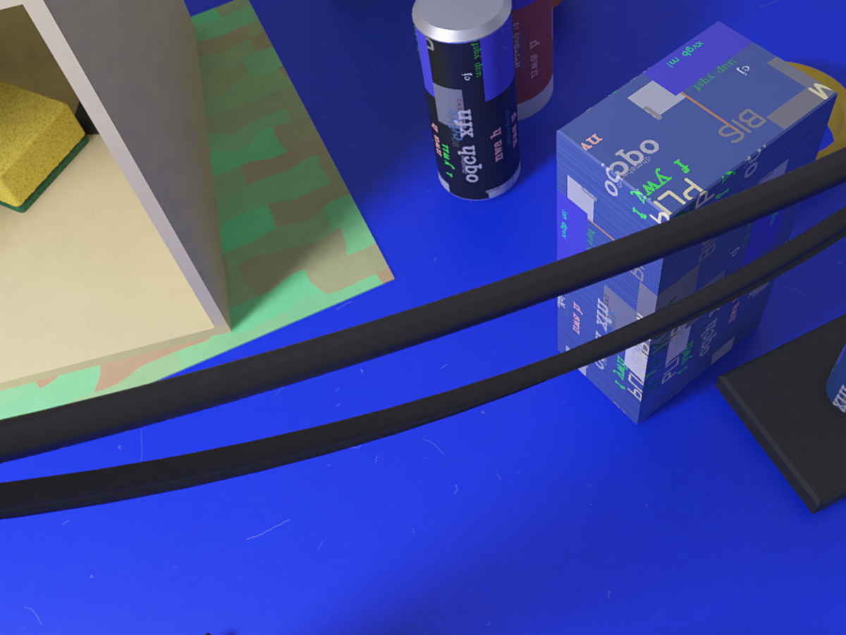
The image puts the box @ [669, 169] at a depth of 35 centimeters.
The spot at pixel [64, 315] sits 56 centimeters from the camera.
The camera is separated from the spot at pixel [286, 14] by 70 centimeters.
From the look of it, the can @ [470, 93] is 50 centimeters from the camera.
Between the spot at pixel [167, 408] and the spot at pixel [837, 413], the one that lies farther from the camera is the spot at pixel [837, 413].
